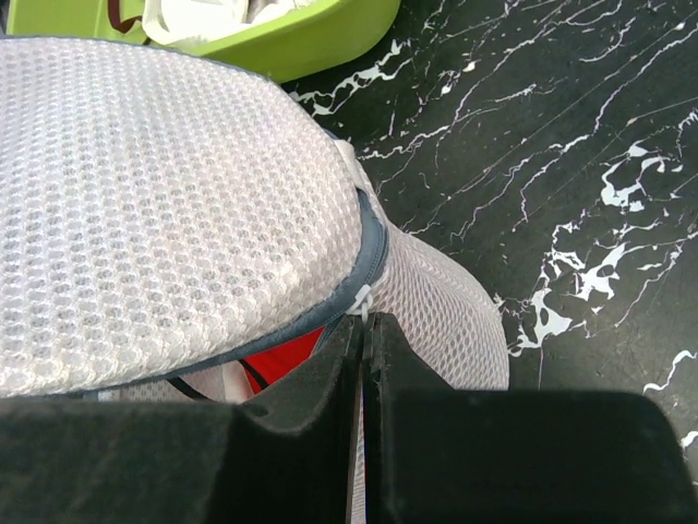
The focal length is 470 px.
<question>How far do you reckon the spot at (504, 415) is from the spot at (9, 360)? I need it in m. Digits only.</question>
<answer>0.105</answer>
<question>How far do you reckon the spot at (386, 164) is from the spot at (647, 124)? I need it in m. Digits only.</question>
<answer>0.164</answer>
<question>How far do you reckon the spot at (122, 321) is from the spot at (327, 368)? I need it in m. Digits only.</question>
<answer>0.050</answer>
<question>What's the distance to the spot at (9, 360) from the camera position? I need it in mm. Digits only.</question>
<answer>101</answer>
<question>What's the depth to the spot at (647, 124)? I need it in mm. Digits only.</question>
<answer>262</answer>
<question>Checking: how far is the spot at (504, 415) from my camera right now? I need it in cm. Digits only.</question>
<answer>3.3</answer>
